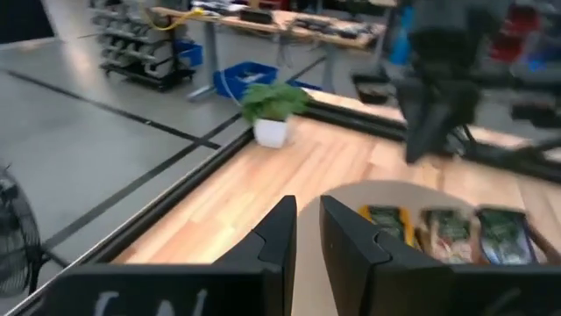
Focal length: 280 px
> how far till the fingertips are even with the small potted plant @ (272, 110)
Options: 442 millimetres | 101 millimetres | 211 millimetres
442 millimetres
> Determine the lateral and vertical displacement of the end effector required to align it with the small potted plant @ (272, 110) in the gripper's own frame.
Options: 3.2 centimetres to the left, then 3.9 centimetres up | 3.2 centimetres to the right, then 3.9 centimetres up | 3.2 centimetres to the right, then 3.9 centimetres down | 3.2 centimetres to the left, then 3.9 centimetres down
3.2 centimetres to the left, then 3.9 centimetres down
